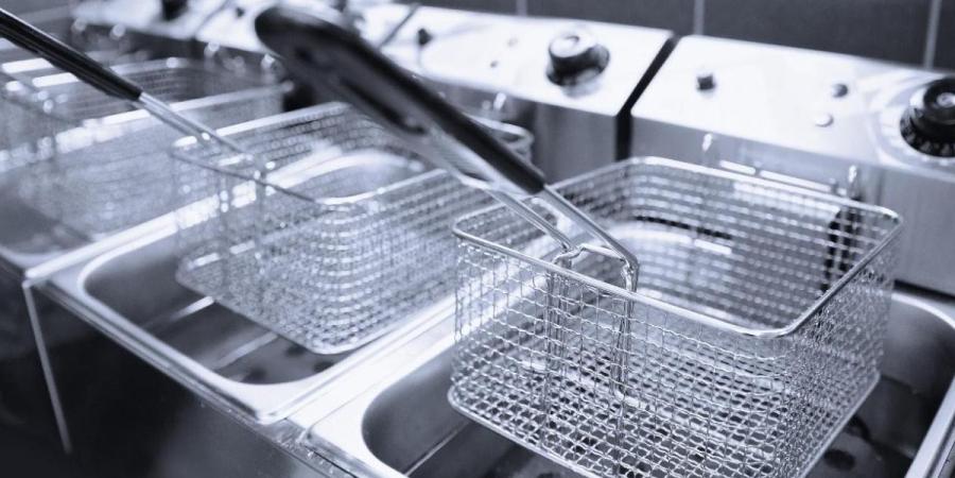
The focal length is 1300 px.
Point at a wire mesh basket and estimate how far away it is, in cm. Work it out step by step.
Position in the image: (319, 227)
Edge pixels: (179, 215), (453, 240)
Span in the image = √((453 - 179)² + (240 - 215)²) = 275 px
Physical span ≈ 19.6 cm
Distance from the camera = focal length · physical span / span in the image = 1300 · 19.6 / 275 = 92.7 cm
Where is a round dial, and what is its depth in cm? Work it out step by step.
Position in the image: (576, 57)
Edge pixels: (548, 67), (606, 49)
Span in the image = √((606 - 548)² + (67 - 49)²) = 61 px
Physical span ≈ 4.7 cm
Distance from the camera = focal length · physical span / span in the image = 1300 · 4.7 / 61 = 100.2 cm
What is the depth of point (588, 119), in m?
0.986
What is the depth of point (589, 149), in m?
0.996
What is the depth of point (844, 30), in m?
0.980
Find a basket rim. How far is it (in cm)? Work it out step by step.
Position in the image: (682, 309)
Edge pixels: (456, 236), (877, 255)
Span in the image = √((877 - 456)² + (255 - 236)²) = 421 px
Physical span ≈ 22.8 cm
Distance from the camera = focal length · physical span / span in the image = 1300 · 22.8 / 421 = 70.4 cm
